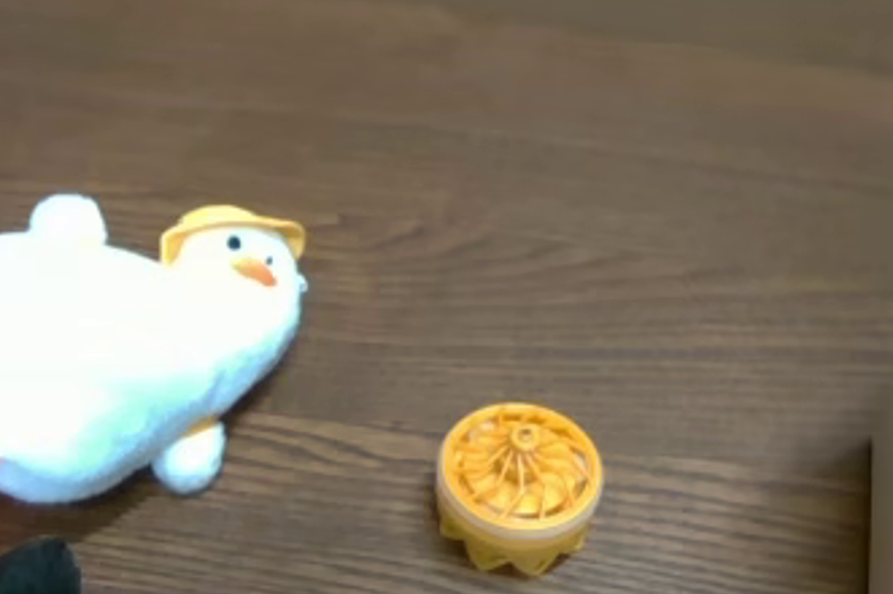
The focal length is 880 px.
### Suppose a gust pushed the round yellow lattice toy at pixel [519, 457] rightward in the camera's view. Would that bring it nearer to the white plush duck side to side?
no

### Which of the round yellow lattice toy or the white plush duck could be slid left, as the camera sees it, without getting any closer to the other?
the white plush duck

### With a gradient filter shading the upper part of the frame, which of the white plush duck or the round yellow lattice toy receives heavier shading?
the white plush duck

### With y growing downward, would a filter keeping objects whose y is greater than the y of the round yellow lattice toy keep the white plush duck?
no

